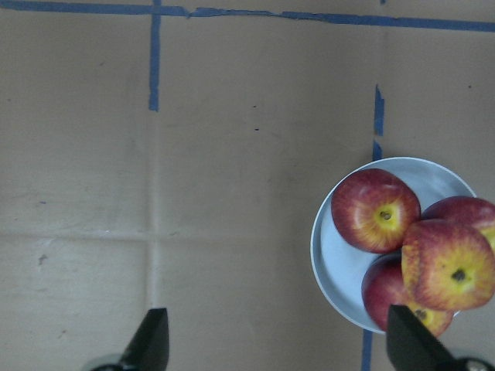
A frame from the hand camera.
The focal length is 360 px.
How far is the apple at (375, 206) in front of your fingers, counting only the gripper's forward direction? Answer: About 15.3 cm along the axis.
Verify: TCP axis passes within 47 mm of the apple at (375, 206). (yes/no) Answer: no
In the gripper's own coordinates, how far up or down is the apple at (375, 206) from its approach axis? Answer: It's 2.6 cm up.
